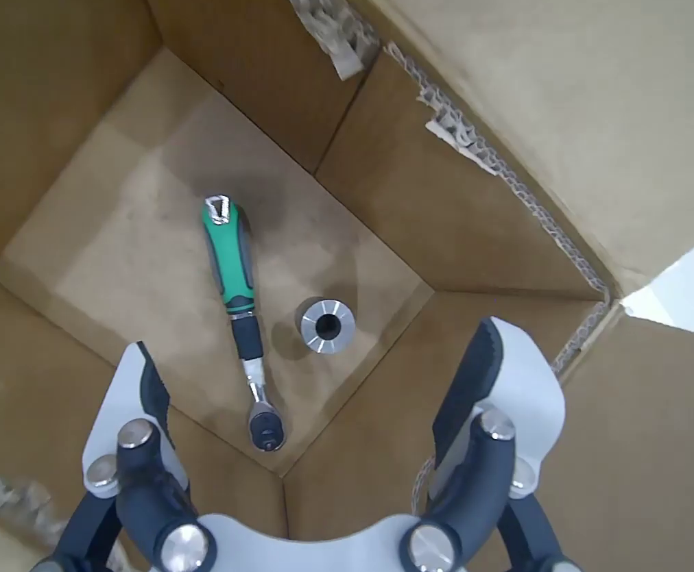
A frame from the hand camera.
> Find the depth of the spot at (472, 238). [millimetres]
192 mm
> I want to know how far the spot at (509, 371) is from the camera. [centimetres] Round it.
9 cm
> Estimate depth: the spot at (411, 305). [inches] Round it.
12 in
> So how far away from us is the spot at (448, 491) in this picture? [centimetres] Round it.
7 cm
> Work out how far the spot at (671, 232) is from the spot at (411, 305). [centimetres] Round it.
18 cm
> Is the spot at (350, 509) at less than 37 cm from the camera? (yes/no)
yes
